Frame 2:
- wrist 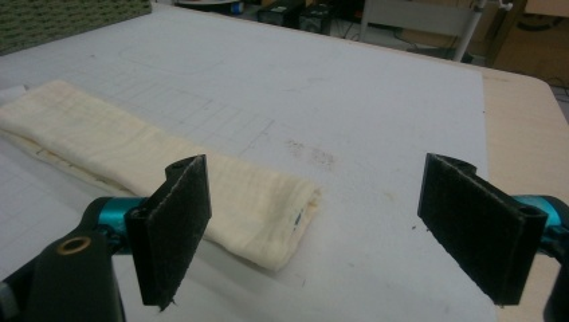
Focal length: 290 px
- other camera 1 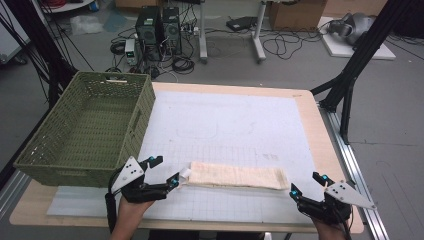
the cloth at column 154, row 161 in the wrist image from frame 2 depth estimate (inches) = 8.5
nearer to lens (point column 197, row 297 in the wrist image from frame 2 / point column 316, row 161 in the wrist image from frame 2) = point column 197, row 297 in the wrist image from frame 2
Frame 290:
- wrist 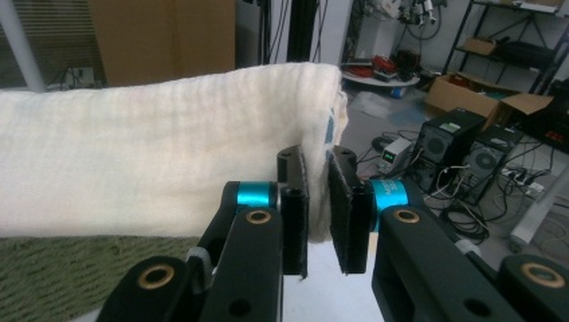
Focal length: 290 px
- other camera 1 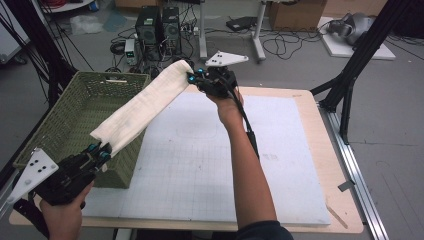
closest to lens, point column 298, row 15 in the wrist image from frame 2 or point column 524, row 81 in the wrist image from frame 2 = point column 524, row 81 in the wrist image from frame 2
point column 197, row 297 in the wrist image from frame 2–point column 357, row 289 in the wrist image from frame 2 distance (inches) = 3.6
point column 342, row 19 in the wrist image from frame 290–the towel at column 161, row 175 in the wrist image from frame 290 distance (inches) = 91.1
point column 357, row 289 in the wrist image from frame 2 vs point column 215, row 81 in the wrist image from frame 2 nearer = point column 357, row 289 in the wrist image from frame 2
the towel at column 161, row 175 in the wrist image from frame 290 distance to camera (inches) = 5.5
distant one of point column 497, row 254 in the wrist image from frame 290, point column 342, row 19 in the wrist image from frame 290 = point column 342, row 19 in the wrist image from frame 290
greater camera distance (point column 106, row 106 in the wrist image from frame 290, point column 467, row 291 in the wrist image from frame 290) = point column 106, row 106 in the wrist image from frame 290
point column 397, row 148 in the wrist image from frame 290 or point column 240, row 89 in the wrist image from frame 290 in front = point column 240, row 89 in the wrist image from frame 290
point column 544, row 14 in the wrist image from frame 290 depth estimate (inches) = 90.0
